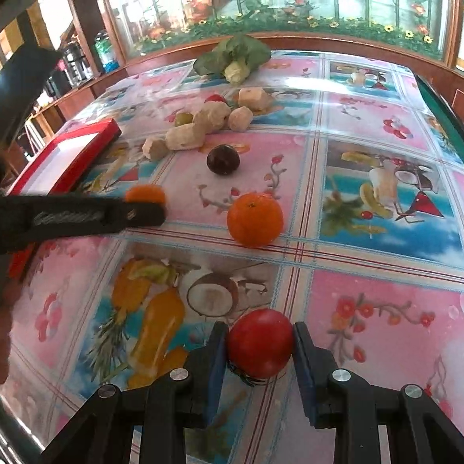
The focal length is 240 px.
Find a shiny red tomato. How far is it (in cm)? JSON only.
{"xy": [260, 341], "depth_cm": 10.4}
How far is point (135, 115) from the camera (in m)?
0.314
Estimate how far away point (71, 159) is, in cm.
27.5
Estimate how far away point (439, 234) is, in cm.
15.1
